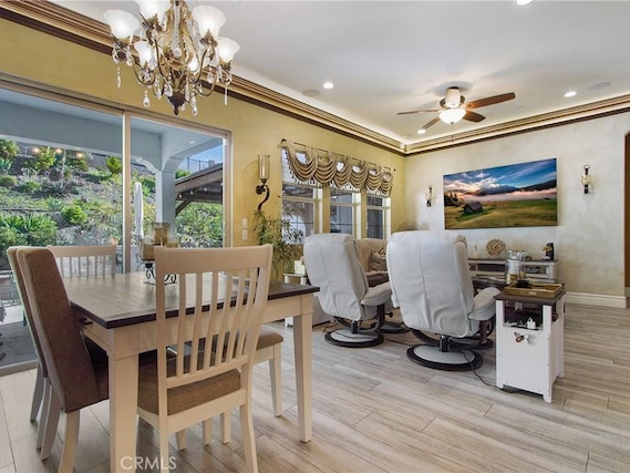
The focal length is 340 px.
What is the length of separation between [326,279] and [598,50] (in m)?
3.81

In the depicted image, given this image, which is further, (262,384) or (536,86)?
(536,86)

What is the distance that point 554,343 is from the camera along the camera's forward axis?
7.61 feet

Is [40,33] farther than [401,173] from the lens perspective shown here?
No

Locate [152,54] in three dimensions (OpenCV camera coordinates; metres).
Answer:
(-1.13, -1.26, 2.38)

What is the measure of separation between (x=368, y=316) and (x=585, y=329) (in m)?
2.67

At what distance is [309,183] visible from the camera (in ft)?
17.2

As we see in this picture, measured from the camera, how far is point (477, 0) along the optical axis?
2.83 m

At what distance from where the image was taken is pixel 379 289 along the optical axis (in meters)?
3.25

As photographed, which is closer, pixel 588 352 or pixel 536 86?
pixel 588 352

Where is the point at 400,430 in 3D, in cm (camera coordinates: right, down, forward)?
(48, 109, 191)

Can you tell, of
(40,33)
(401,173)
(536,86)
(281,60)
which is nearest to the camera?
(40,33)

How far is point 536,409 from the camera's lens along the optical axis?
2.13 metres

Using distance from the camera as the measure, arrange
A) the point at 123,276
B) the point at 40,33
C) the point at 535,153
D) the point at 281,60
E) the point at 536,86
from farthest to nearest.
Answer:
the point at 535,153 → the point at 536,86 → the point at 281,60 → the point at 40,33 → the point at 123,276

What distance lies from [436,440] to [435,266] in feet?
3.65

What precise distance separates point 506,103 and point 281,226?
12.6ft

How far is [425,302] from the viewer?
2.65 metres

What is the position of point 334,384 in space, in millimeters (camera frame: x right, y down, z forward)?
(147, 1092, 2505)

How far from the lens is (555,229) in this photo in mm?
5481

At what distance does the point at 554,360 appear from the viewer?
7.72ft

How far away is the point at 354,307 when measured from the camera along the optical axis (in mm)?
3190

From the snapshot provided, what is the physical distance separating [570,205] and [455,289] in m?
4.23

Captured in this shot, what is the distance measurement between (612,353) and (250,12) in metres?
4.43
